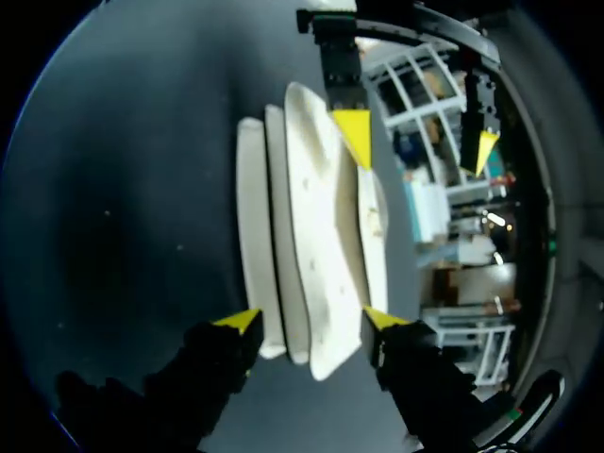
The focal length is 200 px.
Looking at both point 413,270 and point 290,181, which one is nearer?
point 290,181

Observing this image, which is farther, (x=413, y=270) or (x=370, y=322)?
(x=413, y=270)

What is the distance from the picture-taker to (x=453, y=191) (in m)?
2.01

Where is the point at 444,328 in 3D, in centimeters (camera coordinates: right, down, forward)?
(212.9, 149.7, 243.8)

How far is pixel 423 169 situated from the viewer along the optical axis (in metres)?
2.46

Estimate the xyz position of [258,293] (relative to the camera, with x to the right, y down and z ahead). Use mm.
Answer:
(-39, 42, 139)

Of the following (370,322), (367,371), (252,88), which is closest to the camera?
(370,322)

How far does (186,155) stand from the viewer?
0.12 metres

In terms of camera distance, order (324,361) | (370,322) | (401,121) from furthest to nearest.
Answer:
(401,121) > (324,361) > (370,322)

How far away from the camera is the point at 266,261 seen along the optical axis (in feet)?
0.48

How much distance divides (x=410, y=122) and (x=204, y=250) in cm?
322.3

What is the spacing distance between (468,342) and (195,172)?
154.13 inches

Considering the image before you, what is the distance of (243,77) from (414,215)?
5.576 feet

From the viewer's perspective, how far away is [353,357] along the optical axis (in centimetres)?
23.3

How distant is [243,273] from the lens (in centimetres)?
14.1

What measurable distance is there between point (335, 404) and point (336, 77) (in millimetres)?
328

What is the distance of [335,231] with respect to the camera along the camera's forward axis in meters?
0.13

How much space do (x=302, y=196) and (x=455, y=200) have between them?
10.011 ft

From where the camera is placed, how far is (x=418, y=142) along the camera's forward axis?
7.938ft

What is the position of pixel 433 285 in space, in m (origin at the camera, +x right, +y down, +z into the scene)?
(2.742, 1.131, 3.828)

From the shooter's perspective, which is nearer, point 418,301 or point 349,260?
point 349,260

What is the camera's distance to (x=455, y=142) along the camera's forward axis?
191.3cm
